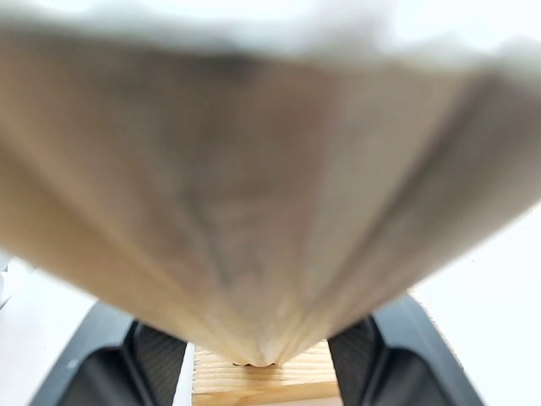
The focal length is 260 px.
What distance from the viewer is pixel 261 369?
0.098 metres

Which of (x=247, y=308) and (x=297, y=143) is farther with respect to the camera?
(x=247, y=308)

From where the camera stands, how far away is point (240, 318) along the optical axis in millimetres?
66

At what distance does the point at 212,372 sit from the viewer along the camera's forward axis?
0.099m

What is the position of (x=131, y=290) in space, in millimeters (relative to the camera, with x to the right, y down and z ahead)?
(-29, 16, 57)

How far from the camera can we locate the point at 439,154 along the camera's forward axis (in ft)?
0.140

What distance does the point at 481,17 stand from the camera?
41 millimetres

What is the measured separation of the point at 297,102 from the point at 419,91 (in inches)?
0.75

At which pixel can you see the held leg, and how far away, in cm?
(254, 186), 4.3 cm

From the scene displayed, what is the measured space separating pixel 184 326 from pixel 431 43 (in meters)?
0.078

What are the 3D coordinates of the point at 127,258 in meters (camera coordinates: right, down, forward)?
(-0.027, 0.008, 0.051)

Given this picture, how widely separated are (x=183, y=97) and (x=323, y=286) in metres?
0.047

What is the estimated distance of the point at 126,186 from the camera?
0.043 metres

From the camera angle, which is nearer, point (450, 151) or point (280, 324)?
point (450, 151)

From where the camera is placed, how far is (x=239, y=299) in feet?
0.201

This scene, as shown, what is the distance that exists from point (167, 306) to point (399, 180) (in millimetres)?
56

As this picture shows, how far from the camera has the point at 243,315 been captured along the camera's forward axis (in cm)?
6.6
